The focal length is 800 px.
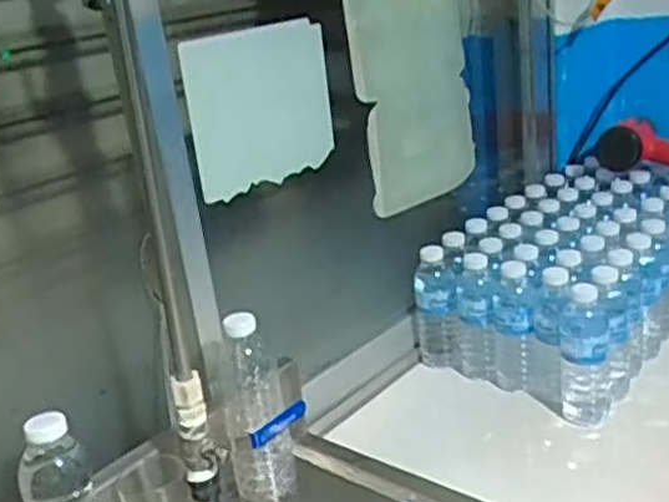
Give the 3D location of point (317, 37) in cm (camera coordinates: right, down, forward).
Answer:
(-2.0, -24.3, 91.5)

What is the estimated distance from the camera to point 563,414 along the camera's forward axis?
95.6cm

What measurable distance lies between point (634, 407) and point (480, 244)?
294mm

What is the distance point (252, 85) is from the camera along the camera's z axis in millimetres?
930

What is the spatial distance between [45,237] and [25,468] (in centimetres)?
35.0

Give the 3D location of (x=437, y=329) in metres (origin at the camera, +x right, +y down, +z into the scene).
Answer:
(0.141, 0.107, 1.085)

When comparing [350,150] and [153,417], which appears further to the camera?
[350,150]

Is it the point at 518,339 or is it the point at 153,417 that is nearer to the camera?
the point at 153,417

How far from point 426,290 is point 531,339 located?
165 mm

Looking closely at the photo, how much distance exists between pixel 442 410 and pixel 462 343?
0.094 m

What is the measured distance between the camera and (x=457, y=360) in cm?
109.0

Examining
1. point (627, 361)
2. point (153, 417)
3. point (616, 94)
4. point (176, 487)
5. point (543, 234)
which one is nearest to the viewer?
point (176, 487)

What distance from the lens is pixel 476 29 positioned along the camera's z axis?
139.0 cm

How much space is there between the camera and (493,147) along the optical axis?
1440mm

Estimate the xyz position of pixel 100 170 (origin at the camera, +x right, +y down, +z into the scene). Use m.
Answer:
(-0.299, -0.103, 1.035)

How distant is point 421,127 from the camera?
111.6cm

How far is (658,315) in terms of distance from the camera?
3.469ft

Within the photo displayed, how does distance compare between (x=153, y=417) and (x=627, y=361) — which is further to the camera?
(x=627, y=361)

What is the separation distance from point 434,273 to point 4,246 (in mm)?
534

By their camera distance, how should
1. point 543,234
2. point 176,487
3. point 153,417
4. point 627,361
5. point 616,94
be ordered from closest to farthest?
point 176,487, point 153,417, point 627,361, point 543,234, point 616,94

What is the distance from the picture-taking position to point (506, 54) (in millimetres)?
1393

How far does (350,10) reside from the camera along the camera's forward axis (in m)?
0.987

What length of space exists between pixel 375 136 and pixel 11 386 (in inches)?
20.91
